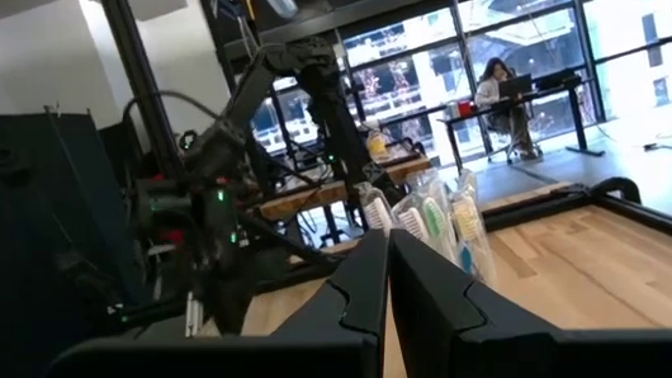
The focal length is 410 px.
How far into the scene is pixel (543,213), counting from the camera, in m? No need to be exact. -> Depth: 0.73 m.
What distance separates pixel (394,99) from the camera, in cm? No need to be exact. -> I'd say 454 cm.
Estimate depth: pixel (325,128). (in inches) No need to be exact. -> About 28 in.
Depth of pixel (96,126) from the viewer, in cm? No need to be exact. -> That's 373 cm.
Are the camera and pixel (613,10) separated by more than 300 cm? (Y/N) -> Y
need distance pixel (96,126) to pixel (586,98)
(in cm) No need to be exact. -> My estimate is 491 cm.
